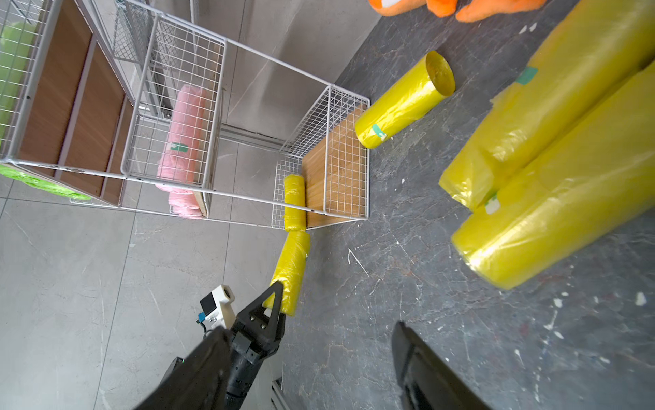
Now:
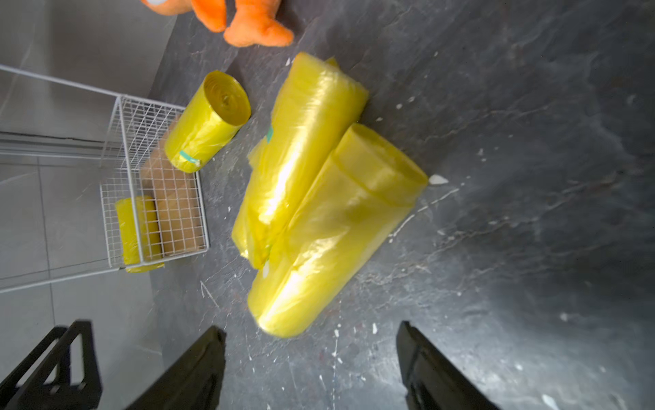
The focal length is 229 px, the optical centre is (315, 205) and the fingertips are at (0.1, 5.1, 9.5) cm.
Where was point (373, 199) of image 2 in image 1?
out of view
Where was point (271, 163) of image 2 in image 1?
[525, 102]
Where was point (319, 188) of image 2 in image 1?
[617, 105]
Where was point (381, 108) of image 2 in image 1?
out of view
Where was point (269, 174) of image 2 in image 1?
[520, 112]
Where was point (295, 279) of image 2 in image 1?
[548, 208]
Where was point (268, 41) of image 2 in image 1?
[515, 7]
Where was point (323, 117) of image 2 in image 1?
[625, 42]
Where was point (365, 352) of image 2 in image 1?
[614, 328]
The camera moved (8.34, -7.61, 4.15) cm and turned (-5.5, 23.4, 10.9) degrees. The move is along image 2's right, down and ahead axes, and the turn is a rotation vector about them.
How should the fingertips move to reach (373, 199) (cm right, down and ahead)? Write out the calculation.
Match in image 1: out of view, so can't triangulate
Depth ≈ 10.5 cm
Right of the camera = (x - centre x) * depth / focal length = (373 - 315) * 10.5 / 229 = 2.7 cm
Down from the camera = (y - centre y) * depth / focal length = (199 - 205) * 10.5 / 229 = -0.3 cm
Offset = (right, down, depth) - fingertips = (2.7, -0.3, 10.5) - (0.1, 5.1, 9.5) = (2.6, -5.4, 1.0) cm
Between the fingers? no
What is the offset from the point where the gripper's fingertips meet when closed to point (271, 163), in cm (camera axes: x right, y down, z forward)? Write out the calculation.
Match in image 1: (525, 102)
Lens distortion: small
With the camera's turn undone = (525, 102) rotated by (5.5, -23.4, -10.9) degrees = (381, 76)
Parallax in x = 381 - 271 = 110 px
Pixels from centre = 381 - 315 = 66 px
Depth = (focal length * move right - pixels from centre * move ahead) / parallax = (229 * 8.34 - 66 * 4.15) / 110 = (1909.86 - 273.9) / 110 = 1635.96 / 110 = 14.9 cm
Right of the camera ≈ -2.9 cm
Down from the camera ≈ -2.5 cm
Offset = (right, down, depth) - fingertips = (-2.9, -2.5, 14.9) - (0.1, 5.1, 9.5) = (-3.0, -7.6, 5.4) cm
Between the fingers? no
